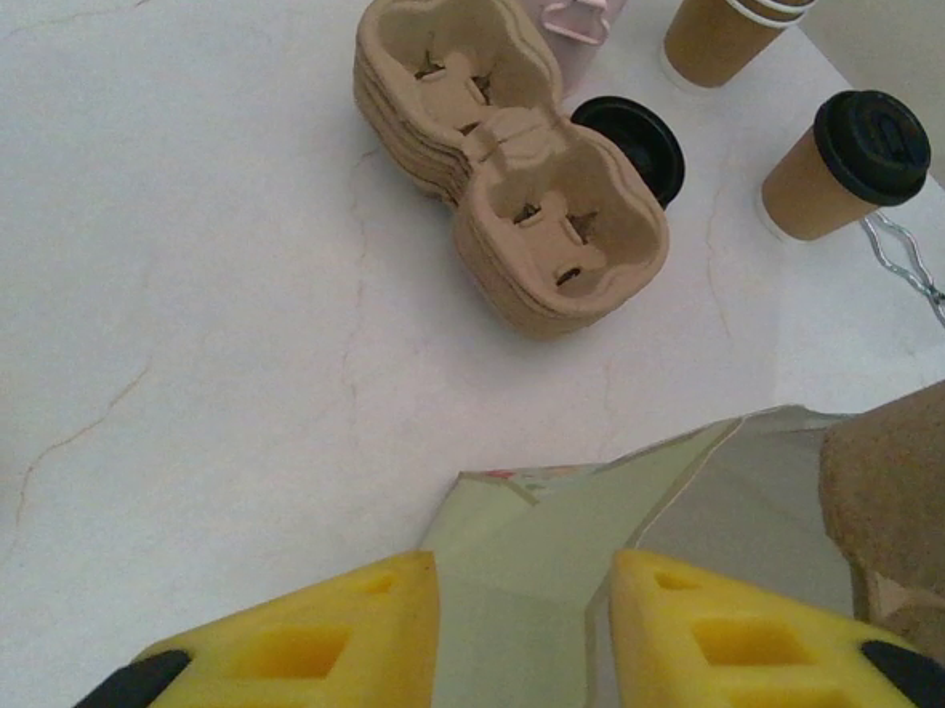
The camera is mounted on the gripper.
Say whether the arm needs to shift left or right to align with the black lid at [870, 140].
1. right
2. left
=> 1
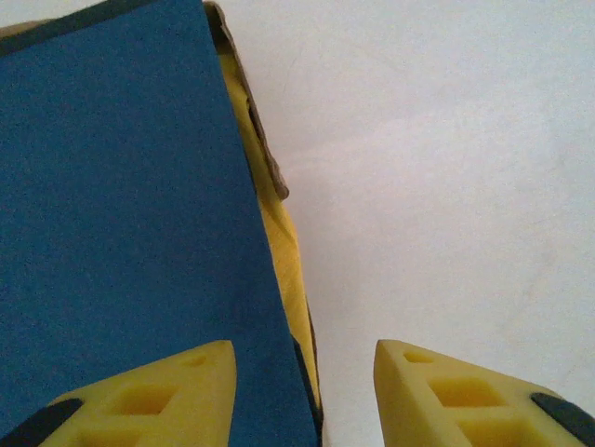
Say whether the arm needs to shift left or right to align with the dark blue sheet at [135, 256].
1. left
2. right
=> 1
